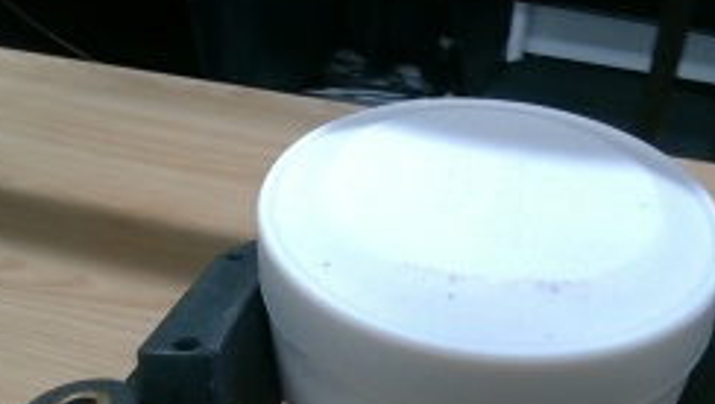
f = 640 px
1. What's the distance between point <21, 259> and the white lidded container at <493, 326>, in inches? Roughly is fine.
8 in
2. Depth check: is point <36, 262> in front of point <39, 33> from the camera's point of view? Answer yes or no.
yes
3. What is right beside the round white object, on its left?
A dark block-like part with holes in it is next to it on the left.
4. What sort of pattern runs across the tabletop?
Light wood grain
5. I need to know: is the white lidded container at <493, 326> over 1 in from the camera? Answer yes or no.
yes
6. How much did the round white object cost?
I can't tell its price from this photo.
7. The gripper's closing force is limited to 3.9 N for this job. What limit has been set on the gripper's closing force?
The closing force is limited to 3.9 N.
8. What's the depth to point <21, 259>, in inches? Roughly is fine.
9 in
